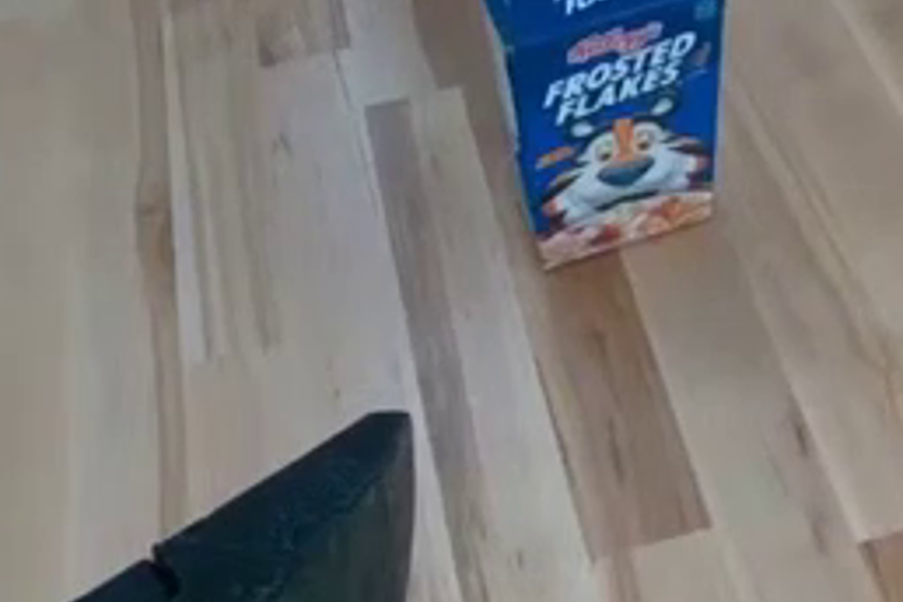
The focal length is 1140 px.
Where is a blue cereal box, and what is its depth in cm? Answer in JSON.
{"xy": [600, 1], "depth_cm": 36.0}
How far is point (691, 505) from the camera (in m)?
0.392
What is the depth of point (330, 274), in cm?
45.9
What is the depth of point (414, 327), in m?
0.442
